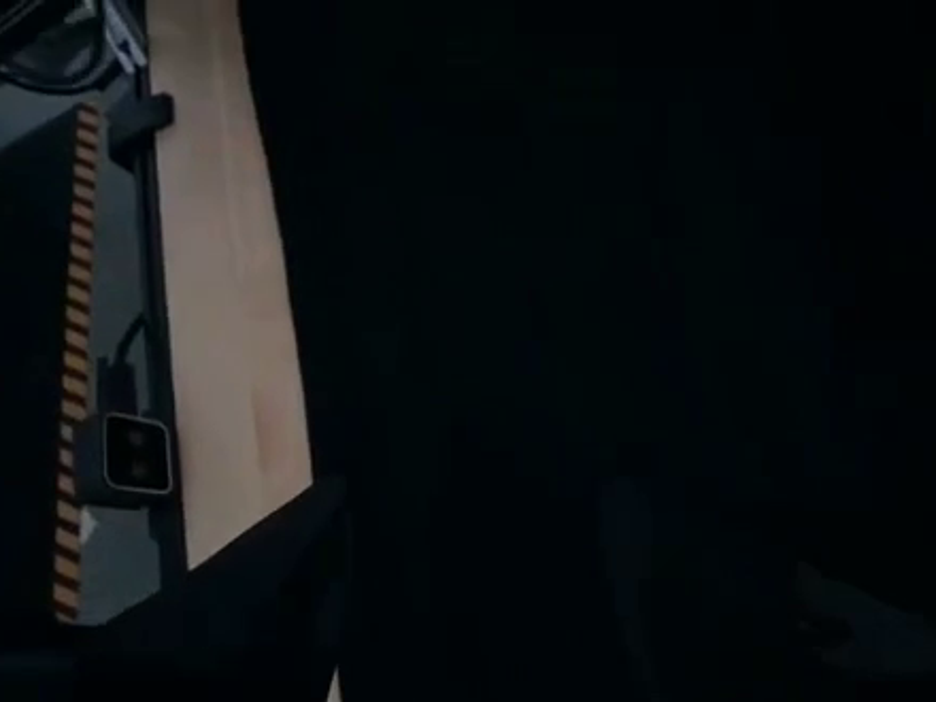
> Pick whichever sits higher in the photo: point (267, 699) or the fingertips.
the fingertips
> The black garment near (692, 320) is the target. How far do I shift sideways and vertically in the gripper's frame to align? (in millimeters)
109 mm right, 23 mm down
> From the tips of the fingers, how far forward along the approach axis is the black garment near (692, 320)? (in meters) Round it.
0.20 m
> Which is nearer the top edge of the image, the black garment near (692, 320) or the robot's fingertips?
the black garment near (692, 320)
